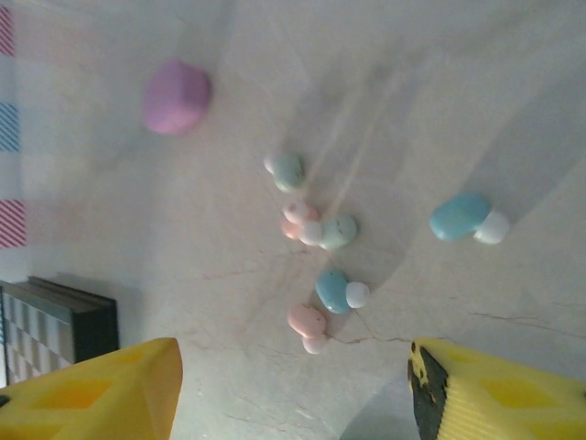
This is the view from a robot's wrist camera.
Measured from the camera, the earbuds at 337,231 is 176 mm away.
Between the surface at 62,323 and the surface at 238,335, the lens is nearest to the surface at 238,335.
Looking through the camera, the surface at 75,361 is about 351 mm away.
